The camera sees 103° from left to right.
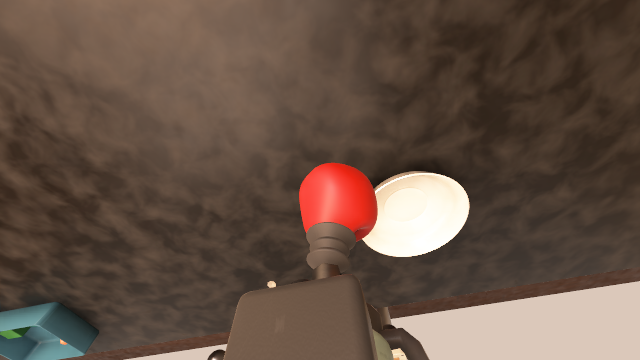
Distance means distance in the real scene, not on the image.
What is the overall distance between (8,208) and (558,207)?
2.880 ft

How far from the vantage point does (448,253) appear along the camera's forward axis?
0.475 meters

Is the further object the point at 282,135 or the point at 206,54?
the point at 282,135

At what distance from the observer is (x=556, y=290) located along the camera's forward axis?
6.720ft

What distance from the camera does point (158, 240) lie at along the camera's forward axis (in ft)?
1.455

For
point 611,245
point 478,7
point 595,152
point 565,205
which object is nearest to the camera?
point 478,7

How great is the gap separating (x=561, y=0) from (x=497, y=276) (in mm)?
466

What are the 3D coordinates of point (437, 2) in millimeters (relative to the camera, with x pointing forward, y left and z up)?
(267, -122, 185)

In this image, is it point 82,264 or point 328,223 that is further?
point 82,264

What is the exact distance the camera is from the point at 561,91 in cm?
31.8

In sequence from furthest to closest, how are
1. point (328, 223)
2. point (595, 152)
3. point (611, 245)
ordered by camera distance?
1. point (611, 245)
2. point (595, 152)
3. point (328, 223)

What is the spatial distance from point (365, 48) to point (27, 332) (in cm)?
92.9

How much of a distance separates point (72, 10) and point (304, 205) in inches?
13.27

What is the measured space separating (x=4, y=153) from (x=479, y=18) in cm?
62.2

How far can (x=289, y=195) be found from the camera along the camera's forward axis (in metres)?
0.397

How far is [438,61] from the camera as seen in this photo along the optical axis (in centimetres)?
29.7

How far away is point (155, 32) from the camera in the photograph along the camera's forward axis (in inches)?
10.88

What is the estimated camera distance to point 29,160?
1.169ft

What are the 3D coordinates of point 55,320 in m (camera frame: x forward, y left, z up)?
(0.516, 0.533, -0.283)

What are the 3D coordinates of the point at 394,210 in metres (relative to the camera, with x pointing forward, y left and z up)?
(0.408, -0.119, -0.049)

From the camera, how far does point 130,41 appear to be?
0.920ft

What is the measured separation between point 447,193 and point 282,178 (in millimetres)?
246

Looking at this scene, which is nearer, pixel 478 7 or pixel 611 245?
pixel 478 7
